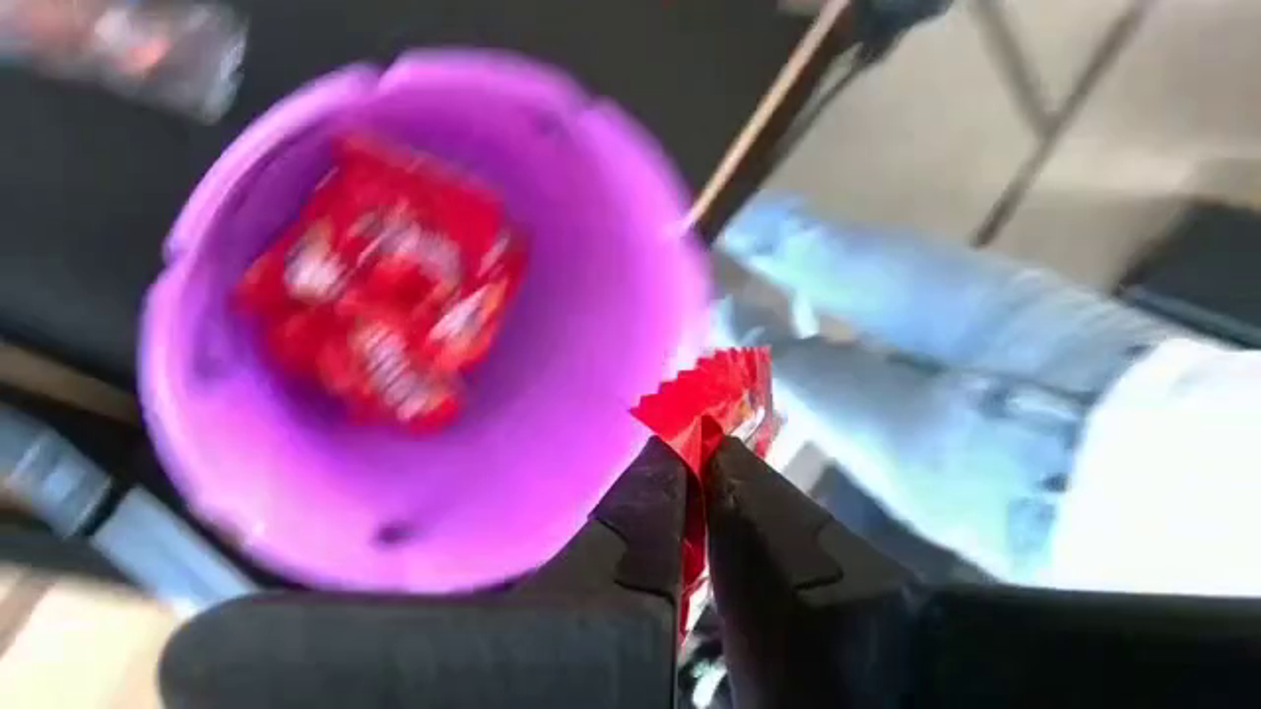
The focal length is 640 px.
[request] Is a small leftward camera yaw a good way to centre the small red candy packet at (379, 288)?
[reply] yes
[request] Rotating the image by a half turn, which half holds the small red candy packet at (379, 288), right or left?
[reply] right
[request] Which vertical edge of the picture, left or right, is nearest to the purple bowl at (375, 509)?
[reply] left
